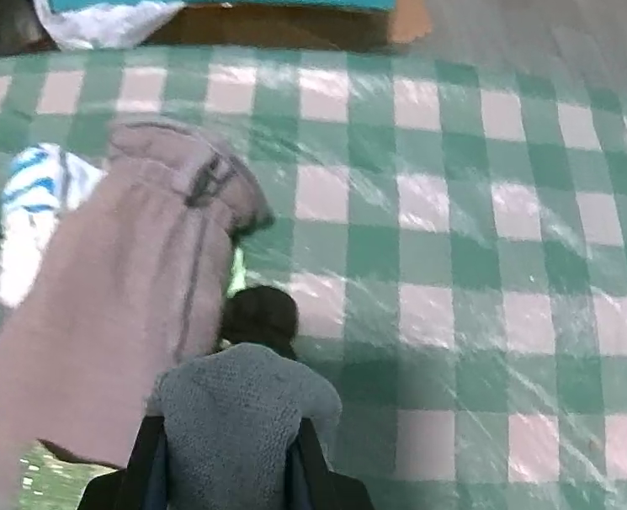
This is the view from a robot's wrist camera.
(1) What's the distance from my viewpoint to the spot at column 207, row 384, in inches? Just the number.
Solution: 4.4
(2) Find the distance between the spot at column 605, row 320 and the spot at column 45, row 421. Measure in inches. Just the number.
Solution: 11.9
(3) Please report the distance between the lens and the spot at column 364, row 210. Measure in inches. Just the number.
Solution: 11.8
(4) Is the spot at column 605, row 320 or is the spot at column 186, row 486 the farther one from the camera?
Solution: spot at column 605, row 320
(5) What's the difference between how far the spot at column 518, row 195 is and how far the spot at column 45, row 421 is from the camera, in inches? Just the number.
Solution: 4.3
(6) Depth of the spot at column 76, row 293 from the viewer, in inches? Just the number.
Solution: 8.4
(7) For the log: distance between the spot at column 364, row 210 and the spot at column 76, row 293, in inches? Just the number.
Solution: 6.5
